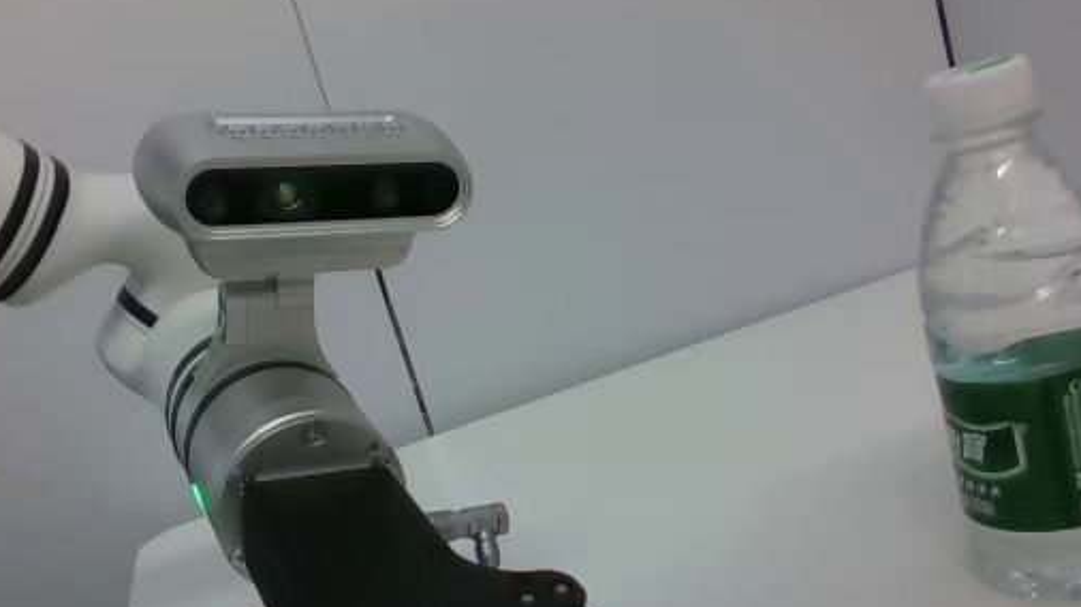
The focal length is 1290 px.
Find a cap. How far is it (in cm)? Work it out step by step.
Position in the image: (990, 95)
Edges: (975, 65), (991, 127)
Size in pixels = √((991 - 975)² + (127 - 65)²) = 64 px
Actual size ≈ 1.9 cm
Distance = focal length · actual size / size in pixels = 1290 · 1.9 / 64 = 38.3 cm
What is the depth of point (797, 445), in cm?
64.6
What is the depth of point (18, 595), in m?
0.83
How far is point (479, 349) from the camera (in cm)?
85.2
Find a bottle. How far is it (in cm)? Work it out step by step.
Position in the image: (1017, 272)
Edges: (984, 62), (1065, 599)
Size in pixels = √((1065 - 984)² + (599 - 62)²) = 543 px
Actual size ≈ 17.8 cm
Distance = focal length · actual size / size in pixels = 1290 · 17.8 / 543 = 42.3 cm
